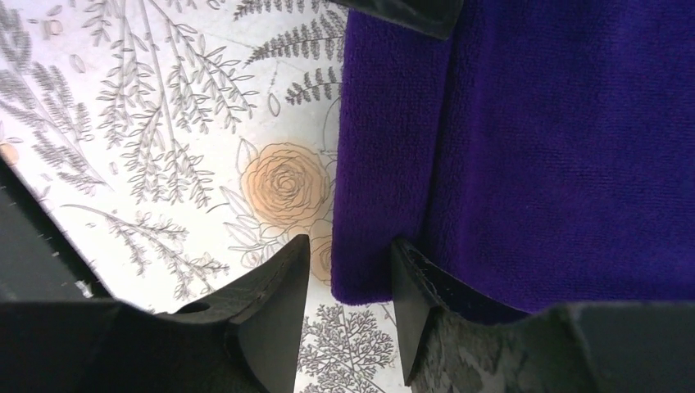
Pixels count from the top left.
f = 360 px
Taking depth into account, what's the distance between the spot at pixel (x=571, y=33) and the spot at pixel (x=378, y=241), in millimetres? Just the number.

101

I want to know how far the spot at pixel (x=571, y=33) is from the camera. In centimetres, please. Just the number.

12.2

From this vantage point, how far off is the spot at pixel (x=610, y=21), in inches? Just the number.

4.7

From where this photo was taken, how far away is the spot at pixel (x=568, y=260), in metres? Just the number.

0.142

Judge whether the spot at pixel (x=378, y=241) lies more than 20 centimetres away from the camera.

no

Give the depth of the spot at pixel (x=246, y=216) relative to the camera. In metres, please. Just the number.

0.166

